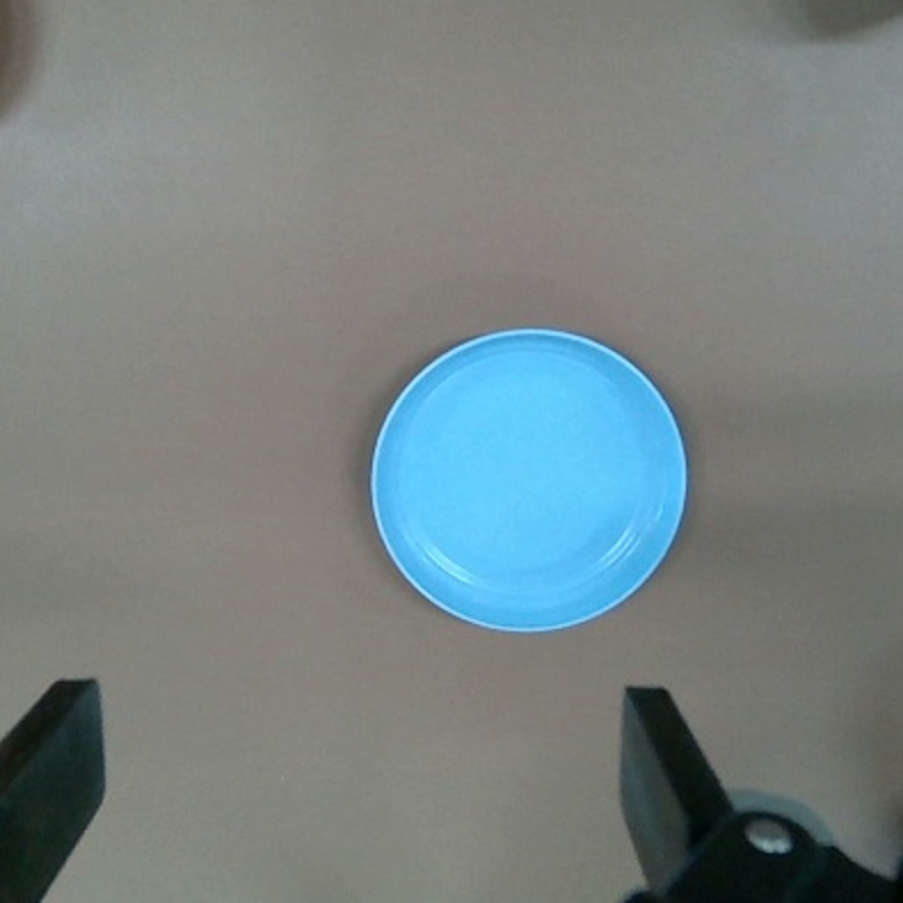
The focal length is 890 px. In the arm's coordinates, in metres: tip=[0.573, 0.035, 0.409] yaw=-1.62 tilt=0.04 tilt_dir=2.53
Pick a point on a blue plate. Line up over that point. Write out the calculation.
Blue plate: at (531, 481)
Going straight down, the gripper lands at: (418, 387)
Gap right in the picture ≈ 0.072 m
Gap up in the picture ≈ -0.065 m
Picture right, in the arm's axes = (cos(yaw), sin(yaw)) = (cos(-1.62), sin(-1.62)) = (-0.049, -0.999)
Picture up, in the arm's axes = (-sin(yaw), cos(yaw)) = (0.999, -0.049)
Move = gap right × picture right + gap up × picture up = 0.072 × (-0.049, -0.999) + (-0.065) × (0.999, -0.049) = (-0.068, -0.069) m
Target = tip + move = (0.573, 0.035) + (-0.068, -0.069) = (0.505, -0.034) m
Length of the move = √((-0.068)² + (-0.069)²) = 0.097 m
Lined up before the move (within 0.02 m)? 0.097 ≥ 0.02, so no
